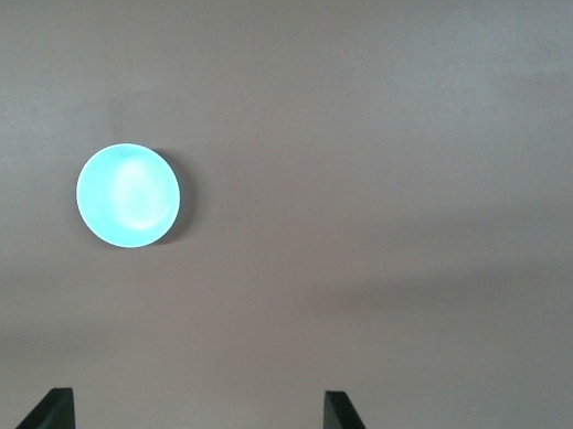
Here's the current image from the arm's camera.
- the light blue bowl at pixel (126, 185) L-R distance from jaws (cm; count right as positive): -12
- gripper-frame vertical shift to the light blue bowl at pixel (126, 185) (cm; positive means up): 9
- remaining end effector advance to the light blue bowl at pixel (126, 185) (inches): 15
